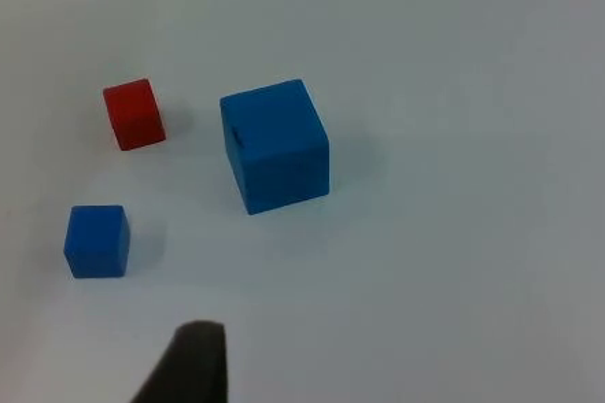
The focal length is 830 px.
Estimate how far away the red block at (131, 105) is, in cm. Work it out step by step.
True size ≈ 3.9 cm
Edges: (125, 84), (143, 146)
Size in the image = √((143 - 125)² + (146 - 84)²) = 65 px
Depth = focal length · true size / size in the image = 830 · 3.9 / 65 = 49.8 cm
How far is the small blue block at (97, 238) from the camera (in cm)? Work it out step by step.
True size ≈ 3.8 cm
Edges: (97, 206), (97, 277)
Size in the image = 277 - 206 = 71 px
Depth = focal length · true size / size in the image = 830 · 3.8 / 71 = 44.4 cm
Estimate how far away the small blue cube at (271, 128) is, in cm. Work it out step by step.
True size ≈ 6.6 cm
Edges: (261, 88), (292, 202)
Size in the image = √((292 - 261)² + (202 - 88)²) = 118 px
Depth = focal length · true size / size in the image = 830 · 6.6 / 118 = 46.4 cm
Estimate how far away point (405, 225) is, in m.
0.462
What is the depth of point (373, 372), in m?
0.407
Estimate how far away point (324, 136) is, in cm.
44.4
